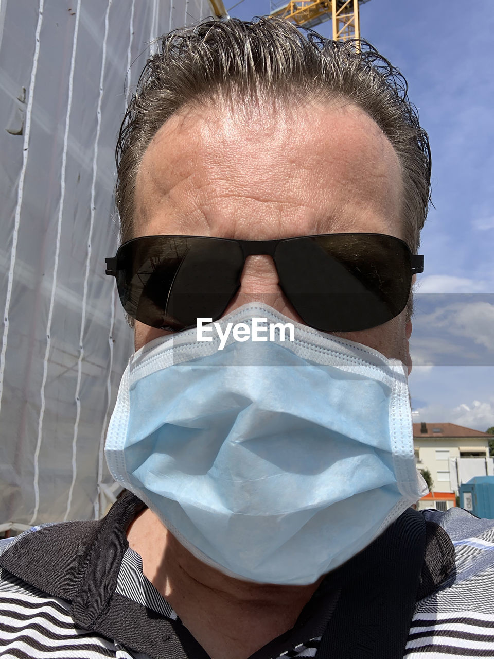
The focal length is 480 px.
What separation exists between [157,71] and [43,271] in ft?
5.61

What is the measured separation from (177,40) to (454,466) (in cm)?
1864

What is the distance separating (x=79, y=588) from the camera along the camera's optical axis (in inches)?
40.8

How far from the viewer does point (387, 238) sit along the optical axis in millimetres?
1127

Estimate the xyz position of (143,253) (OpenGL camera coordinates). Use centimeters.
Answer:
(-25, 19, -118)

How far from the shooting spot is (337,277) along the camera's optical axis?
3.58ft

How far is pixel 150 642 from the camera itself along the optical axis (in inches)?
36.9

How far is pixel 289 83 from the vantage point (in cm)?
129

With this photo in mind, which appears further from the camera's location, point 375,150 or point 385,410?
point 375,150

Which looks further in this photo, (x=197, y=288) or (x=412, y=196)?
(x=412, y=196)

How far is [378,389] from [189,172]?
2.27ft

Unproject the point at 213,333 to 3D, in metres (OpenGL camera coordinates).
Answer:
(-0.07, -0.01, -1.01)

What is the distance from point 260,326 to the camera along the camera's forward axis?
976 millimetres

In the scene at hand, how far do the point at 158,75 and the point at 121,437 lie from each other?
44.7 inches

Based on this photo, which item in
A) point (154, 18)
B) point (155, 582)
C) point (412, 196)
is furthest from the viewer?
point (154, 18)

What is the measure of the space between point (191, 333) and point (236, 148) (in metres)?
0.47

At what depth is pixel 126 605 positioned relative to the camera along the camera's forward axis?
3.29 ft

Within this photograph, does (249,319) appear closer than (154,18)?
Yes

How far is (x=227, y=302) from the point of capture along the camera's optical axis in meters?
1.05

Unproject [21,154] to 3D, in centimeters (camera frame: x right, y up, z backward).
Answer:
(-125, 97, -266)

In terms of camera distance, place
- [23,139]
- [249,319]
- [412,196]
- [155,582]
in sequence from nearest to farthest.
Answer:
1. [249,319]
2. [155,582]
3. [412,196]
4. [23,139]

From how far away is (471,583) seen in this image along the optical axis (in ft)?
3.36

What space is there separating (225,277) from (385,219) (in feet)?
1.46
